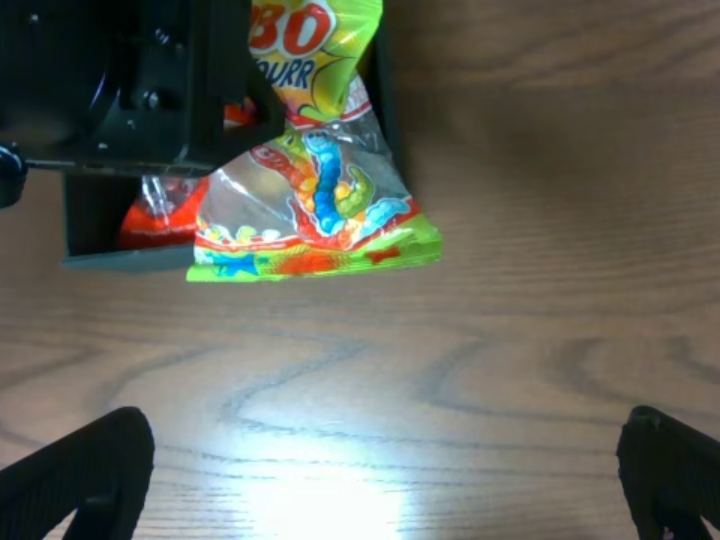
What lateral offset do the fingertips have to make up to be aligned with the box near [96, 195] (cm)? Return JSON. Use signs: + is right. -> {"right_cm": -18.2}
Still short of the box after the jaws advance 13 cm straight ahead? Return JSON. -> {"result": true}
